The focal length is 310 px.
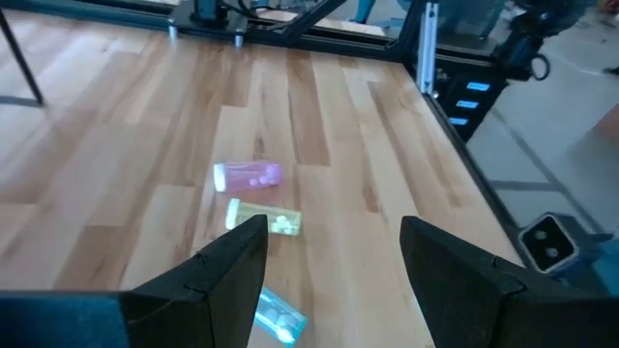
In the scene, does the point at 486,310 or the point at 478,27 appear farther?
the point at 478,27

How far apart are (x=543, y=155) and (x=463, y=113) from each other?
177.5 centimetres

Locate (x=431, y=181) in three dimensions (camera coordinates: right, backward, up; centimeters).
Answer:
(14.1, -36.7, -0.5)

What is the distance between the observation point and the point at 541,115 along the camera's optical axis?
2.39 m

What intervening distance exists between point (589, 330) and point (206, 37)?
586mm

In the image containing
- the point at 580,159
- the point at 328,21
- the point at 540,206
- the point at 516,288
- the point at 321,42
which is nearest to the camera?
the point at 516,288

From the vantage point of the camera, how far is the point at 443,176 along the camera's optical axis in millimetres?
378

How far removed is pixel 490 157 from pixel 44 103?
2066 millimetres

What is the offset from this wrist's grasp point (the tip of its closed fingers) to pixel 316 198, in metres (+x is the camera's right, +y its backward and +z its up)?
(-0.005, -0.208, -0.003)

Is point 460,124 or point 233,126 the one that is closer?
point 233,126

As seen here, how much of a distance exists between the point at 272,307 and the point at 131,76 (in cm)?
36.3

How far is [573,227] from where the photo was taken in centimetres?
27.4

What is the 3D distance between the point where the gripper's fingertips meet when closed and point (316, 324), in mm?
150

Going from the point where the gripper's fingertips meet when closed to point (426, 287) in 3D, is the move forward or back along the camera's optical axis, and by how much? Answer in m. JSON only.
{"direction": "back", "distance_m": 0.021}

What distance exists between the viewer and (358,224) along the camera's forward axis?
303 millimetres

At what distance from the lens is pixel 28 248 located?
0.758 ft

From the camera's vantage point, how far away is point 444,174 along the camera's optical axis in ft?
1.25

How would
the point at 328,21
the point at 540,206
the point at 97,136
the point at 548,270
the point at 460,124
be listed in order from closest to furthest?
1. the point at 548,270
2. the point at 97,136
3. the point at 328,21
4. the point at 460,124
5. the point at 540,206

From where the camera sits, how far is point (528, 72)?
0.62 meters

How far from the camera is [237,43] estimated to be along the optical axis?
0.52m

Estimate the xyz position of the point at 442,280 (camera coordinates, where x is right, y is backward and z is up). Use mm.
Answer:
(34, -80, -27)

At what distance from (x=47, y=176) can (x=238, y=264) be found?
30.4cm

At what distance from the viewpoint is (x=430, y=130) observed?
17.54 inches

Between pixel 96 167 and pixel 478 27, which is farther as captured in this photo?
pixel 478 27

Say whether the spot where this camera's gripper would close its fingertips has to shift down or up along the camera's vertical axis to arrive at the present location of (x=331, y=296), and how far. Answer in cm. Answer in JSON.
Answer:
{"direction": "down", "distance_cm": 7.5}

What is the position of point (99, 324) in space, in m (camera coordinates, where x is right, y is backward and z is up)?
(-0.024, -0.035, -0.017)

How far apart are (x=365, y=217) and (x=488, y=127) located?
2.19 m
